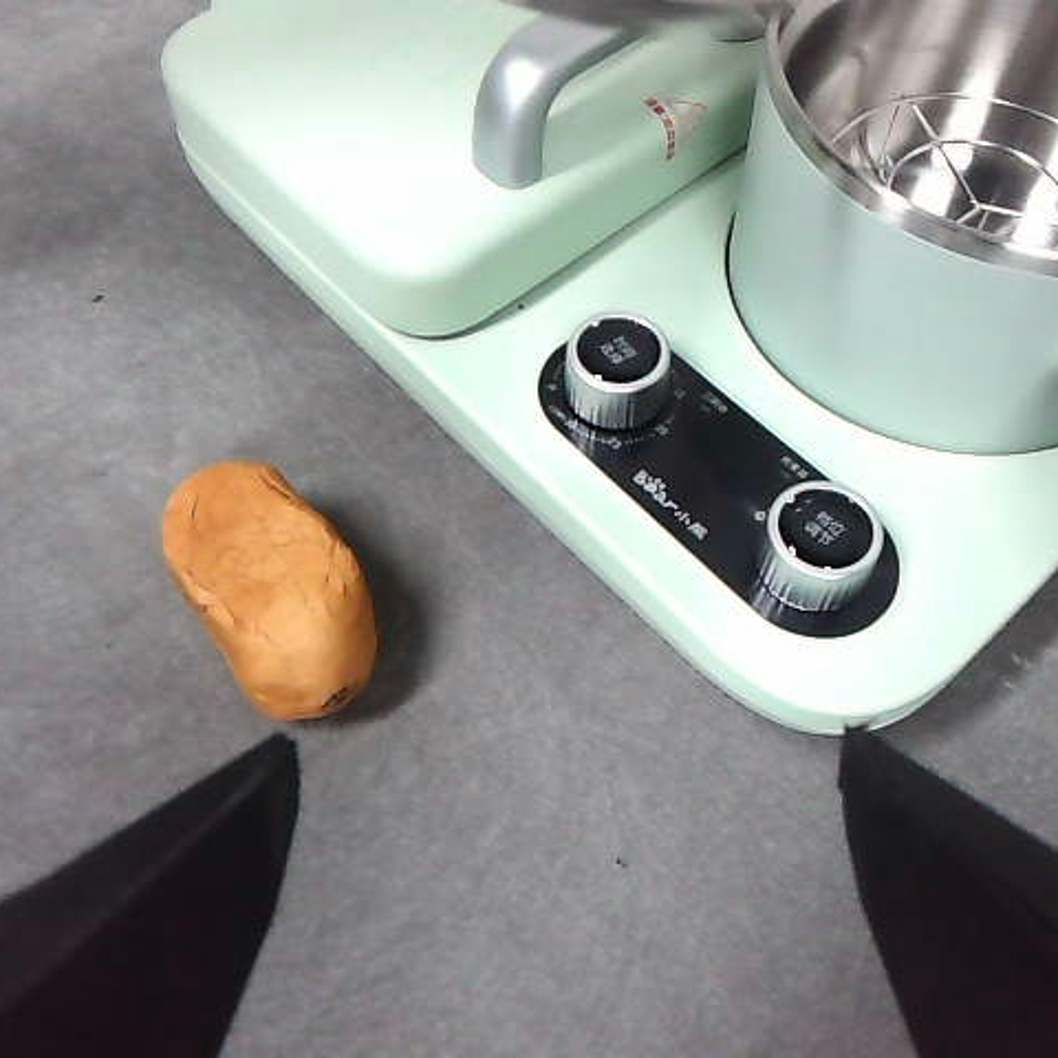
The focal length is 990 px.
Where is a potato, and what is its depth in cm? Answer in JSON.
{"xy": [265, 567], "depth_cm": 30.7}
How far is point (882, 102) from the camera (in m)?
0.339
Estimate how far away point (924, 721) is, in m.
0.331
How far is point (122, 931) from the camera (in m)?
0.083
